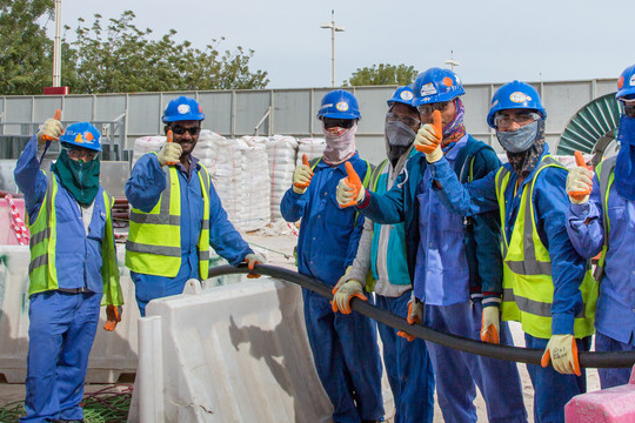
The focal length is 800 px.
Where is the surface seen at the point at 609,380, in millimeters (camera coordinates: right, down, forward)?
(1303, 753, 3573)

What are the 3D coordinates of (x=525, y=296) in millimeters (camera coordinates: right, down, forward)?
(988, 406, 3811)

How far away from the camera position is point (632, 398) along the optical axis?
245cm

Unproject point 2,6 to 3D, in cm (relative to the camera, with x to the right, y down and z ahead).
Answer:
(-1600, -1044, 4046)

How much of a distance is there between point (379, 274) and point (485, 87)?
19.4m

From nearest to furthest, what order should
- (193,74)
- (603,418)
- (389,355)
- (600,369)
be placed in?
1. (603,418)
2. (600,369)
3. (389,355)
4. (193,74)

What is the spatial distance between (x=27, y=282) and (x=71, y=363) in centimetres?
179

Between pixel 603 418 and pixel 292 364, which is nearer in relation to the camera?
pixel 603 418

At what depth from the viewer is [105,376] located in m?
6.89

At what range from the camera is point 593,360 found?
3406mm

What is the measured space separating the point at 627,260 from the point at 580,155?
49cm

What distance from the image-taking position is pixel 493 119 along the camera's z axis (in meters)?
4.05

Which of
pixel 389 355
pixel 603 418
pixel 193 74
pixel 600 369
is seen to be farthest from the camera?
pixel 193 74

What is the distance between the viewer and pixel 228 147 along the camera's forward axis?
62.3 ft

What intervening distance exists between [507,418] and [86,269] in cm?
293

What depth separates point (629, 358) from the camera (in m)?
3.23

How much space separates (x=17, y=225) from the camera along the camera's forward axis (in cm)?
1292

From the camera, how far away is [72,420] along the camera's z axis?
17.8ft

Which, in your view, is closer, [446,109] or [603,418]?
[603,418]

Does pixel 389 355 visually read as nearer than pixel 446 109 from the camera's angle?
No

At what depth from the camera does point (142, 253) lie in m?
5.39

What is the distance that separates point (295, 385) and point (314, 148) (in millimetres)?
16292

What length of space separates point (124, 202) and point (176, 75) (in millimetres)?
29440
